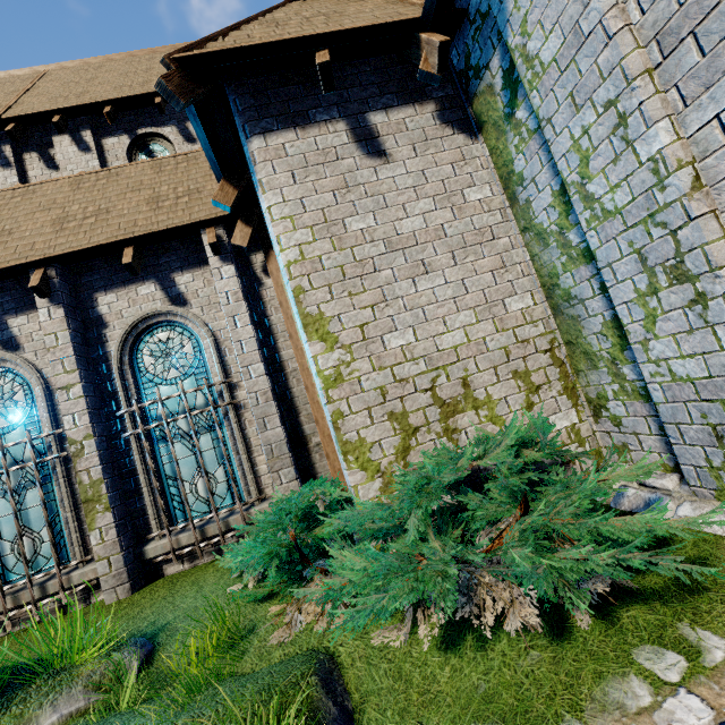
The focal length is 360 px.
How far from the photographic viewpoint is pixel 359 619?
2229 millimetres

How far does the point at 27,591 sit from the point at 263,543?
5.00m

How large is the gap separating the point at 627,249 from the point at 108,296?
8055mm

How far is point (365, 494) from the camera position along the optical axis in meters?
3.98

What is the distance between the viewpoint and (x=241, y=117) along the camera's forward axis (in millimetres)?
4512

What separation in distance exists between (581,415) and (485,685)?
10.1ft

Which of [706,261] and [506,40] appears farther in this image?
[506,40]

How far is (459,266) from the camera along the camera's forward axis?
450 cm

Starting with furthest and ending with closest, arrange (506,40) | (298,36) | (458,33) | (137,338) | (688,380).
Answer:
(137,338) → (458,33) → (298,36) → (506,40) → (688,380)

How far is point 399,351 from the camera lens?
14.0 feet

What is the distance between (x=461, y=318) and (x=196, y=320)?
5.03m

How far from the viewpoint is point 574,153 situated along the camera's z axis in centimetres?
328

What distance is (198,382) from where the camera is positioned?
693 centimetres

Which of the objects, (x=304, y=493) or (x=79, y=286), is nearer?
(x=304, y=493)

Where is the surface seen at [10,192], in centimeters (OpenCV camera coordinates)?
(-813, -394, 838)

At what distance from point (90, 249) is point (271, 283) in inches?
124

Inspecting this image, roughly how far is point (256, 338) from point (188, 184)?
4.10m

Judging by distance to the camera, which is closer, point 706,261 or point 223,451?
point 706,261

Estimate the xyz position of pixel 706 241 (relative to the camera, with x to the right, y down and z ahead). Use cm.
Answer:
(237, -83, 250)

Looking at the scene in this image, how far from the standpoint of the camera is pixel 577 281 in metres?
3.96

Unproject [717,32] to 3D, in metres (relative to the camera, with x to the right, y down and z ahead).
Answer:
(2.16, -2.01, 2.21)

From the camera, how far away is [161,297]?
7.00 meters

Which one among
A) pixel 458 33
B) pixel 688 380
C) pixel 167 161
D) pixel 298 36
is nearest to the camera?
pixel 688 380
